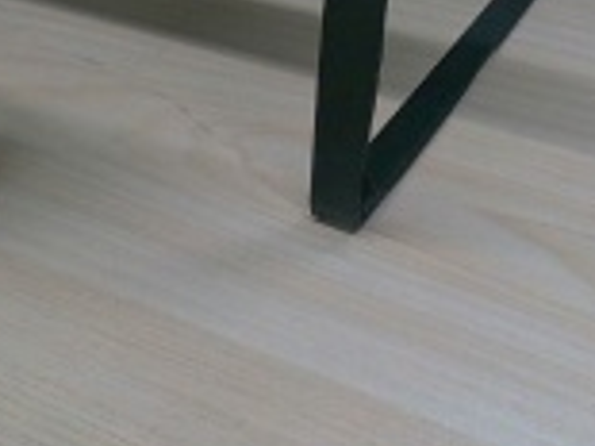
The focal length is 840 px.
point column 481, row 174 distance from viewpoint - 13 cm
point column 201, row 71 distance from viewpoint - 15 cm
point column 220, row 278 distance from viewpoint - 11 cm
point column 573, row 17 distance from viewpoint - 18 cm
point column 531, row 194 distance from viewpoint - 13 cm
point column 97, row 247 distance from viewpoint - 11 cm
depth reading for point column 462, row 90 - 15 cm
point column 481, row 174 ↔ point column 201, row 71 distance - 5 cm
